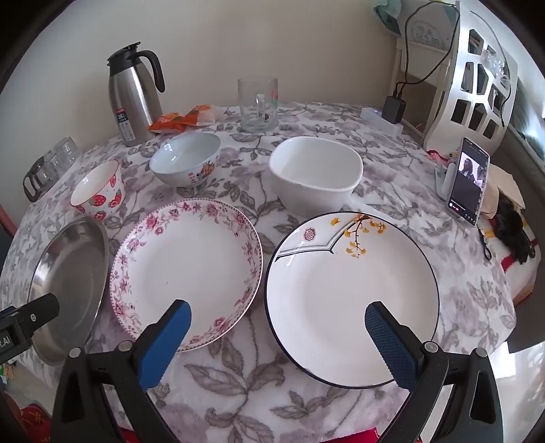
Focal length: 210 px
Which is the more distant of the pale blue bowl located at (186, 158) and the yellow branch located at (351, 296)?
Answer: the pale blue bowl
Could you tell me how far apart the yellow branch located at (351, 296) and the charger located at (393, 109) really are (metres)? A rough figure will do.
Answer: 0.45 metres
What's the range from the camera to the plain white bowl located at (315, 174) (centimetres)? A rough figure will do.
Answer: 29 centimetres
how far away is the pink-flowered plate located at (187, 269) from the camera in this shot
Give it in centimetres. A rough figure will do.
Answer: 21 centimetres
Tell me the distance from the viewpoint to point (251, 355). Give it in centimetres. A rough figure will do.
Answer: 17 centimetres
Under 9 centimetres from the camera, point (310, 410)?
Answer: no
